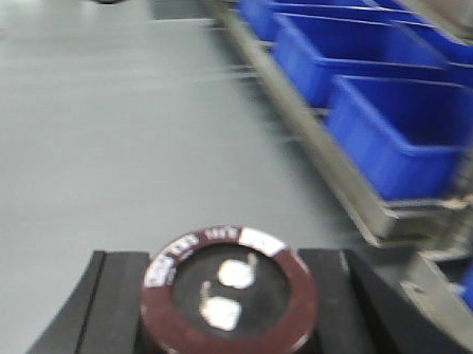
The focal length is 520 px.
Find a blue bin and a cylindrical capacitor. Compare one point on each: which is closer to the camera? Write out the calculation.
Blue bin: pixel (414, 120), depth ≈ 179.1 cm
Cylindrical capacitor: pixel (228, 309), depth ≈ 8.7 cm
Compare the depths: 8.7 < 179.1
Closer: cylindrical capacitor
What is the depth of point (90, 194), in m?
1.57
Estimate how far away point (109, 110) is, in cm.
191.0
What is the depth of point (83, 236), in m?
1.50
